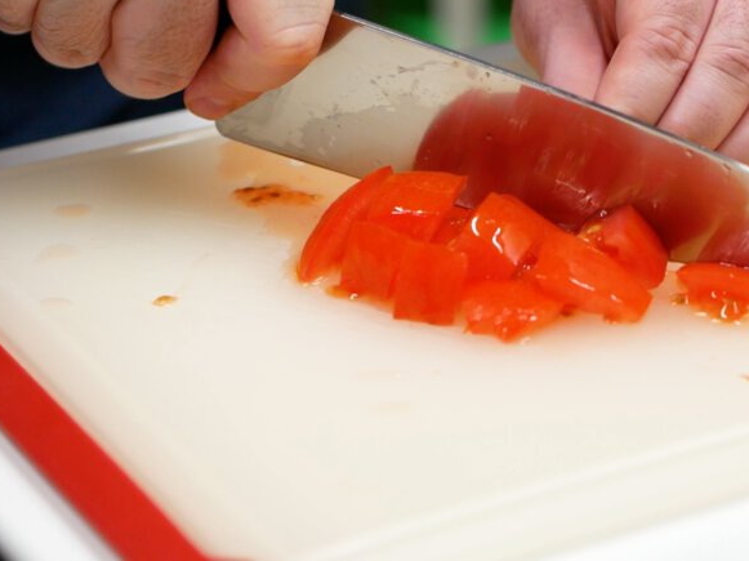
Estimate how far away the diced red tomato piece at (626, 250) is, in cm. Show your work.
Endpoints: (587, 224), (663, 281)
Physical span ≈ 2.6 cm
Span in pixels = √((663 - 587)² + (281 - 224)²) = 95 px
Focal length ≈ 3020 px
Depth = focal length · physical span / span in pixels = 3020 · 2.6 / 95 = 82.7 cm
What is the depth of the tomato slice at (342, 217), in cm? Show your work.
Endpoints: (377, 169), (310, 282)
Physical span ≈ 3.6 cm
Span in pixels = √((377 - 310)² + (282 - 169)²) = 131 px
Depth = focal length · physical span / span in pixels = 3020 · 3.6 / 131 = 83.0 cm
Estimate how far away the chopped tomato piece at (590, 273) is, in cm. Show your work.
Endpoints: (538, 248), (645, 313)
Physical span ≈ 3.3 cm
Span in pixels = √((645 - 538)² + (313 - 248)²) = 125 px
Depth = focal length · physical span / span in pixels = 3020 · 3.3 / 125 = 79.7 cm
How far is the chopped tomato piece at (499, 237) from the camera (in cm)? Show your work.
Endpoints: (531, 208), (469, 280)
Physical span ≈ 2.5 cm
Span in pixels = √((531 - 469)² + (280 - 208)²) = 95 px
Depth = focal length · physical span / span in pixels = 3020 · 2.5 / 95 = 79.5 cm
